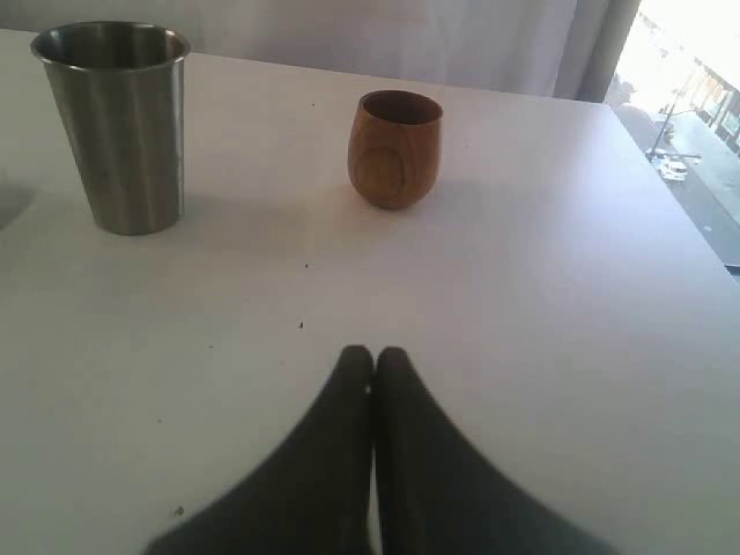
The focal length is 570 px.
(1) Where along the depth axis is the brown wooden cup seen at <394, 150>, counting from the camera? Give it in inches. Tell me briefly.
Solution: The depth is 16.4 inches.
(2) Let me know whether the spot at pixel <731, 354> is farther from the camera than 9.6 inches.
Solution: yes
(3) How far into the scene is the steel tumbler seen at <116, 128>, counting from the camera? Give it in inches. Tell me briefly.
Solution: About 13.2 inches.
(4) Distance from camera to the spot at pixel <665, 74> minus distance to the spot at pixel <289, 248>: what is it? Give it in inches. Tell me briefly.
Solution: The gap is 55.7 inches.
(5) distance camera the spot at pixel <168, 125>
Give it in inches. Tell me briefly.
Solution: About 14.0 inches.
